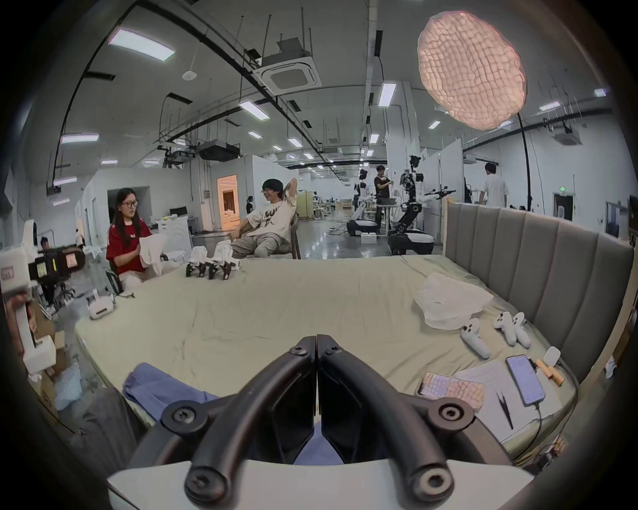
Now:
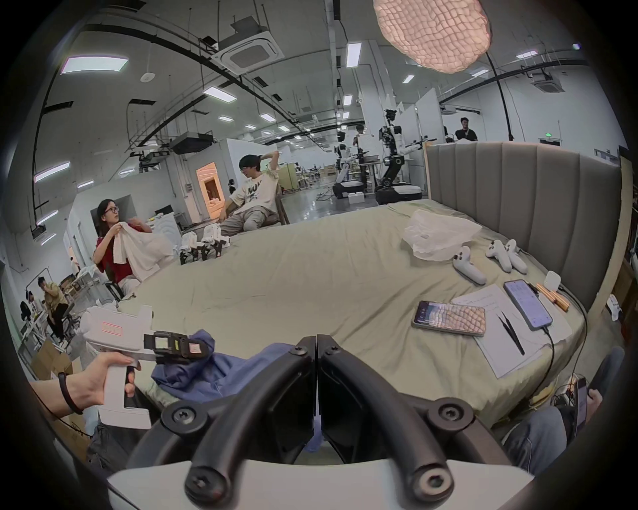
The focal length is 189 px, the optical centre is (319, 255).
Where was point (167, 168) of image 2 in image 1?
[190, 169]
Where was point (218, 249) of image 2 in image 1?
[226, 271]
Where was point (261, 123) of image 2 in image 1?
[287, 146]
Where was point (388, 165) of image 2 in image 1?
[405, 211]
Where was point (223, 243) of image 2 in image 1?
[233, 265]
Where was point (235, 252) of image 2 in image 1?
[243, 279]
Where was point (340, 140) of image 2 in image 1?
[361, 178]
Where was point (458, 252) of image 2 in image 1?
[467, 323]
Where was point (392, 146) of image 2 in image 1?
[411, 193]
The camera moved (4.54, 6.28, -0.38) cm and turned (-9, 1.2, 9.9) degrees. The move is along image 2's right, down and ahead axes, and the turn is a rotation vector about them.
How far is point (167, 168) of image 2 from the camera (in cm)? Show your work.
Same point in image 1: (190, 169)
Lens distortion: too large to triangulate
Estimated depth ≈ 556.3 cm
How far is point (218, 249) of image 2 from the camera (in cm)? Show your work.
Same point in image 1: (226, 271)
Lens distortion: too large to triangulate
Estimated depth ≈ 99.0 cm
